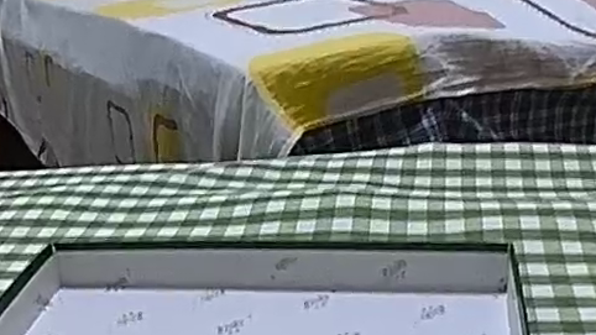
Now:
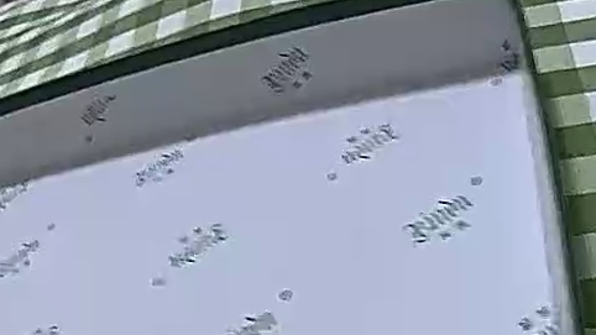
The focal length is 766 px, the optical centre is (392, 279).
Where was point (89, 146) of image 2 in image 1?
[272, 281]
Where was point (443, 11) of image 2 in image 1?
[470, 259]
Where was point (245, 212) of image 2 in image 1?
[367, 334]
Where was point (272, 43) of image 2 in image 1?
[385, 255]
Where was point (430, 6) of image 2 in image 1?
[463, 255]
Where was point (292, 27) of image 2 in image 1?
[404, 249]
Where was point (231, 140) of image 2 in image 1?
[358, 297]
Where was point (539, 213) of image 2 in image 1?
out of view
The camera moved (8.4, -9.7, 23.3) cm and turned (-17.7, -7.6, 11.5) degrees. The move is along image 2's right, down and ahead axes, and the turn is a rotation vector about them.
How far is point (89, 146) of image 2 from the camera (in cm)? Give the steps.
In image 1: (272, 281)
Lens distortion: too large to triangulate
Depth ≈ 26.5 cm
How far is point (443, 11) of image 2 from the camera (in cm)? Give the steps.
In image 1: (470, 259)
Lens distortion: too large to triangulate
Depth ≈ 22.2 cm
